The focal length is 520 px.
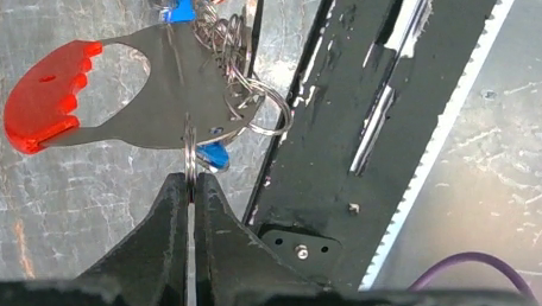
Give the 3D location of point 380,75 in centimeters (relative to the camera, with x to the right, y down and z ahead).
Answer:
(7.7, -5.6, 37.9)

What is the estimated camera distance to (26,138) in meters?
0.145

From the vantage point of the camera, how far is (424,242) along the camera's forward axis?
0.463 metres

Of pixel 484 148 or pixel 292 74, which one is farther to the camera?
pixel 484 148

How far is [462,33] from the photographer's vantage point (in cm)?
37.8

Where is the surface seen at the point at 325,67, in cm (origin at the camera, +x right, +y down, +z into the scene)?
(3.7, -6.1, 36.5)

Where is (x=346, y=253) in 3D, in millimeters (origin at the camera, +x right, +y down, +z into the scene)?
(60, 82, 442)

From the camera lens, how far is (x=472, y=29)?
0.378m

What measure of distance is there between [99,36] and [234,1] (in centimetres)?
9.0

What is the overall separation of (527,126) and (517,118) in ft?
0.040

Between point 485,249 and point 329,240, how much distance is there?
0.150 meters

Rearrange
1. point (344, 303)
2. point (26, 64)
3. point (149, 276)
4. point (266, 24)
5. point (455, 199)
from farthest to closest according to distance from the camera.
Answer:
point (455, 199) → point (266, 24) → point (26, 64) → point (149, 276) → point (344, 303)

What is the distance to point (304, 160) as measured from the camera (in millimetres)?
395

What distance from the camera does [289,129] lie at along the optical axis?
38.1cm

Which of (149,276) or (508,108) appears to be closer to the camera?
(149,276)

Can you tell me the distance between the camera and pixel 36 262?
14.93 inches

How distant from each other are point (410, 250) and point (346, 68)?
0.598 ft

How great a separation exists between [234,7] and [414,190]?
0.211 m

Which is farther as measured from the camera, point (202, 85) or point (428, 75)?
point (428, 75)

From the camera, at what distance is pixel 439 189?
0.439 metres

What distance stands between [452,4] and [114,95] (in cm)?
23.9

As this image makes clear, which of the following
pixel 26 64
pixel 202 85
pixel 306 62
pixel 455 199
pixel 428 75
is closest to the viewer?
pixel 202 85

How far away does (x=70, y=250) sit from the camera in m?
0.382
